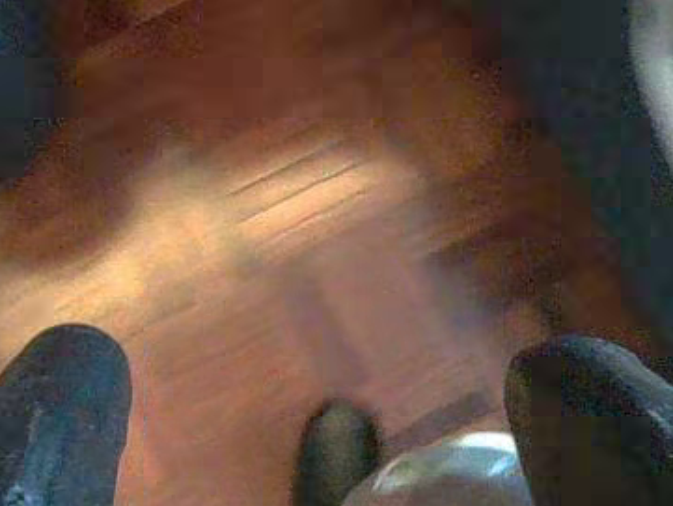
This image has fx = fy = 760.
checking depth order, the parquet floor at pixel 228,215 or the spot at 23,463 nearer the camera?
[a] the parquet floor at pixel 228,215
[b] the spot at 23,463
[b]
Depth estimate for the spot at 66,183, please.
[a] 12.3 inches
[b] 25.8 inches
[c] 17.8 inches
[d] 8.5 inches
[b]
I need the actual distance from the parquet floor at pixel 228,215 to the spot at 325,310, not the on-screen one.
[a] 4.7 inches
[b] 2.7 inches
[a]
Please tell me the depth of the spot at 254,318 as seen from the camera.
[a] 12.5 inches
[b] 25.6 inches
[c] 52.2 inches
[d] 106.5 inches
[b]
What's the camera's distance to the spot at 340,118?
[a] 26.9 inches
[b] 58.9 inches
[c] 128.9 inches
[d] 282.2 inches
[a]
